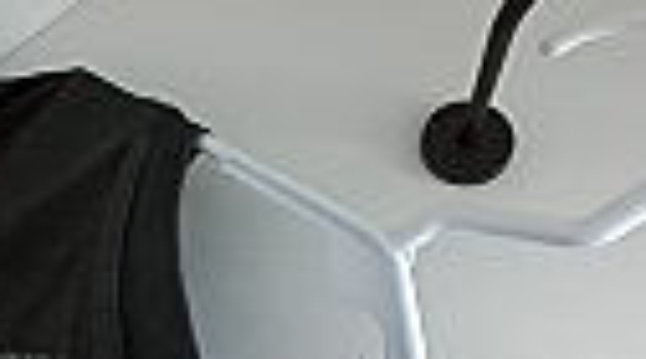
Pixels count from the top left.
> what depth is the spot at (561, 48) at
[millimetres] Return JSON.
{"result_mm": 206}
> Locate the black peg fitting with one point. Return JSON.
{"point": [463, 135]}
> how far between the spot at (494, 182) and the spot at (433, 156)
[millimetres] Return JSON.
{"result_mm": 28}
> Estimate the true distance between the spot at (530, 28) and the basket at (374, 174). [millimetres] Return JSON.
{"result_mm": null}
